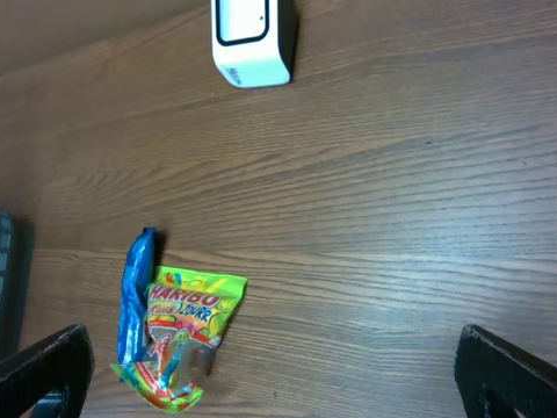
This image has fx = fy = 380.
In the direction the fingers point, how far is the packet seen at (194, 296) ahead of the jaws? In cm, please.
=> 28.3 centimeters.
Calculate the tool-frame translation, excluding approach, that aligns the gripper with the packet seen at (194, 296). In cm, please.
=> Left: 9.2 centimeters, then down: 20.6 centimeters.
